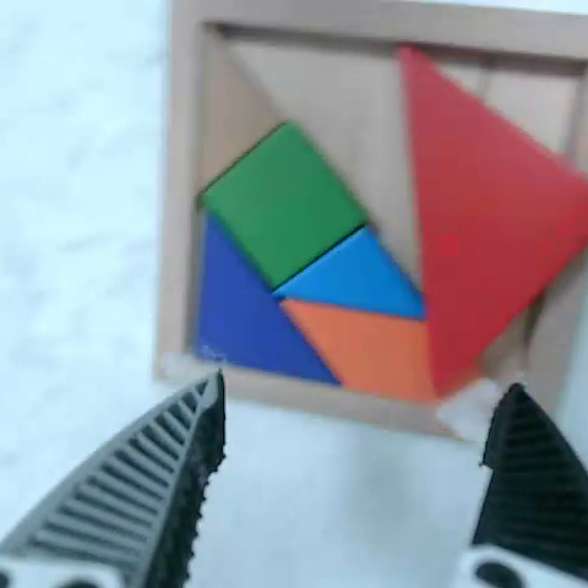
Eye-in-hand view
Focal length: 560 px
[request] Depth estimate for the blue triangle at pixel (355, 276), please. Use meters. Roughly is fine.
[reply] 0.18 meters
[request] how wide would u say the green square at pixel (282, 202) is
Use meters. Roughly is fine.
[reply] 0.04 meters
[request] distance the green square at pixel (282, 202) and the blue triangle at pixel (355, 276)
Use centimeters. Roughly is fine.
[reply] 3 centimeters
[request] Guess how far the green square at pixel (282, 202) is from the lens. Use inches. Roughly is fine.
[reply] 7 inches
